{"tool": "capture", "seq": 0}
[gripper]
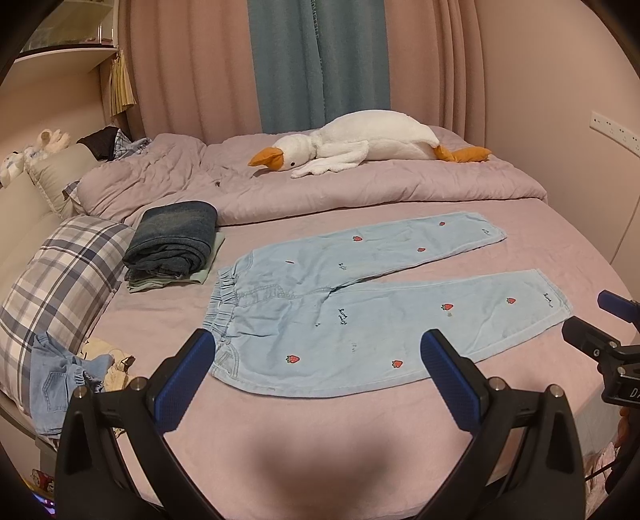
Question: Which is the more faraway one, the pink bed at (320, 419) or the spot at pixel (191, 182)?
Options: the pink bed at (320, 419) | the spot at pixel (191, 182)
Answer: the spot at pixel (191, 182)

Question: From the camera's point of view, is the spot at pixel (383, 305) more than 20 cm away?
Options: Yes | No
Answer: Yes

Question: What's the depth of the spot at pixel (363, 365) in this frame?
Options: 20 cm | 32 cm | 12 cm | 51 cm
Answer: 32 cm

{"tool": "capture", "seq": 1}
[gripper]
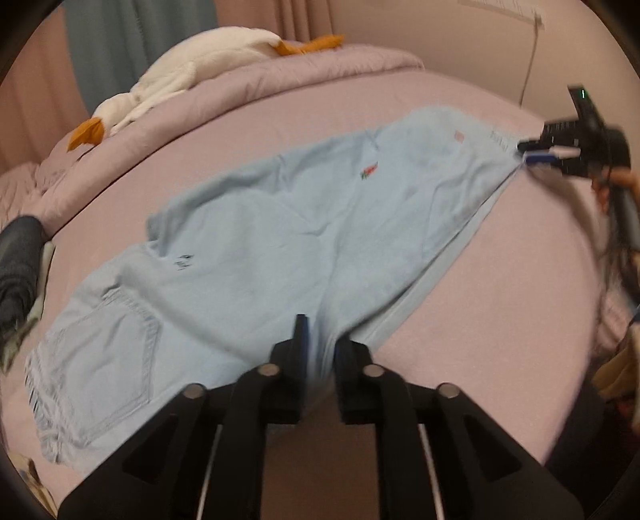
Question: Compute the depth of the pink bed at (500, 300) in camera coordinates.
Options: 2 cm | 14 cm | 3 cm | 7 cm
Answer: 14 cm

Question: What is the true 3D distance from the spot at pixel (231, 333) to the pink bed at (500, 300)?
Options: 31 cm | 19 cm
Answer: 19 cm

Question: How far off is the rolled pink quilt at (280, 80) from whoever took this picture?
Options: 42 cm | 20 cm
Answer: 42 cm

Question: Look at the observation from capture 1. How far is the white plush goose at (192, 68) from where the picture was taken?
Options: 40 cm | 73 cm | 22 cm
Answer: 40 cm

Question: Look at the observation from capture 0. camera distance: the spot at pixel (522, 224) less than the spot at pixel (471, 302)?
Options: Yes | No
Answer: No

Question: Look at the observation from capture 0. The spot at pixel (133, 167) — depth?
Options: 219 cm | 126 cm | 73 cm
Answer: 73 cm

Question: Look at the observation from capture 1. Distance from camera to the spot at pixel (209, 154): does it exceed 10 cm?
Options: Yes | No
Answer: Yes

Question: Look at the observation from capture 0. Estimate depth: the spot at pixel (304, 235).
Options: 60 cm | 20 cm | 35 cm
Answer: 60 cm

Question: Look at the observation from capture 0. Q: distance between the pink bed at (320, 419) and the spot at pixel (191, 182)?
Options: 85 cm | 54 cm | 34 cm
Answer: 85 cm

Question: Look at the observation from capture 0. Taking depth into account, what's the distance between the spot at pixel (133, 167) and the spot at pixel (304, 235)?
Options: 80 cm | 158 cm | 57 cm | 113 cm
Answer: 80 cm

